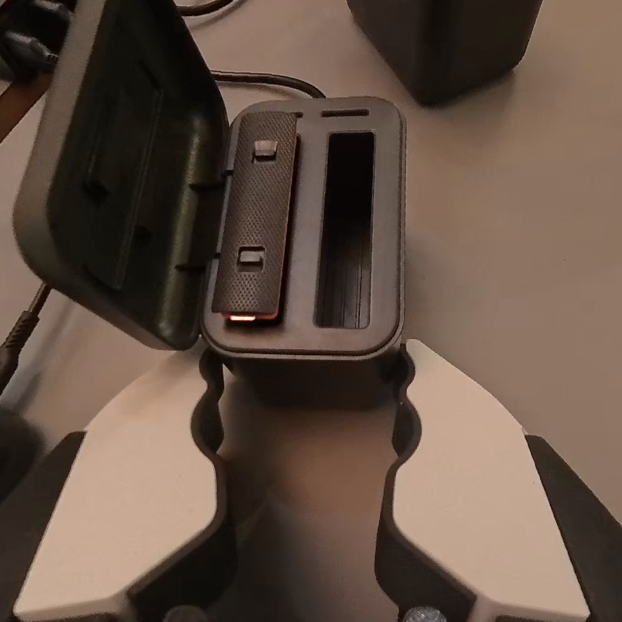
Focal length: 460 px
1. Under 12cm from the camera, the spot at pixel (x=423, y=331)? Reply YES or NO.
NO
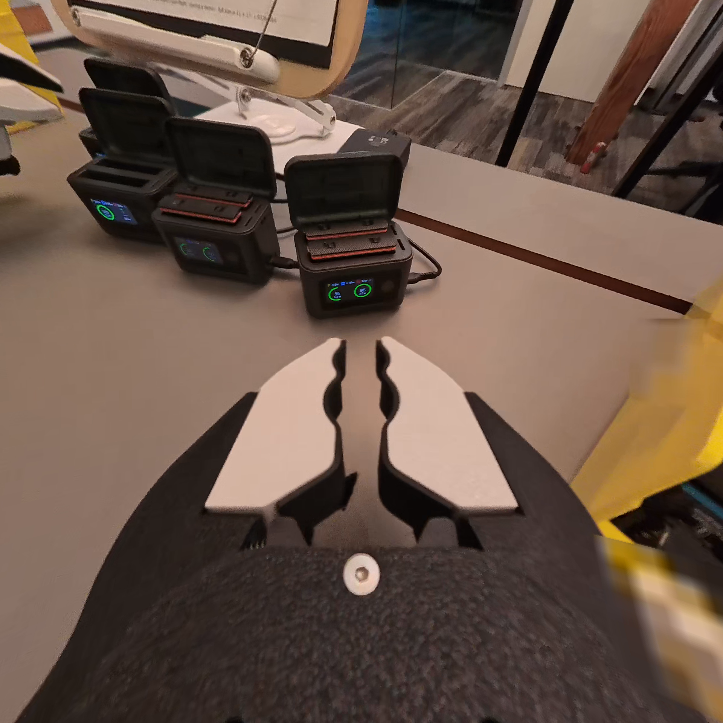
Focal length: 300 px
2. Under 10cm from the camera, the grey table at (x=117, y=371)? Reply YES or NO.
NO
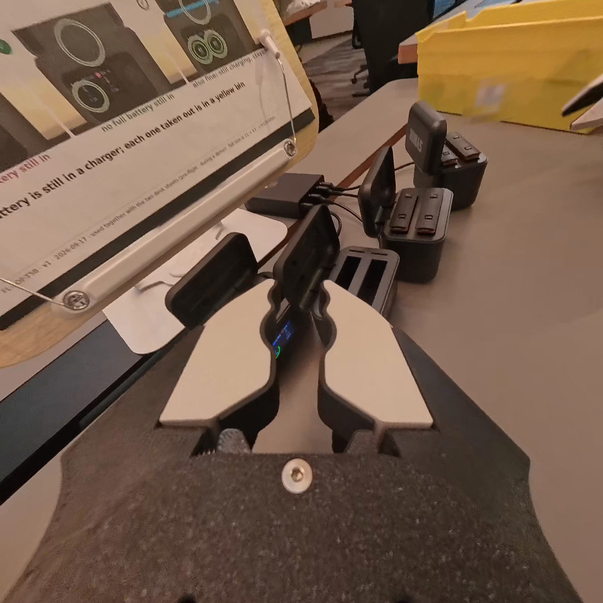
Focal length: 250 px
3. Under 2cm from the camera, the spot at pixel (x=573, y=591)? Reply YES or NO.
NO
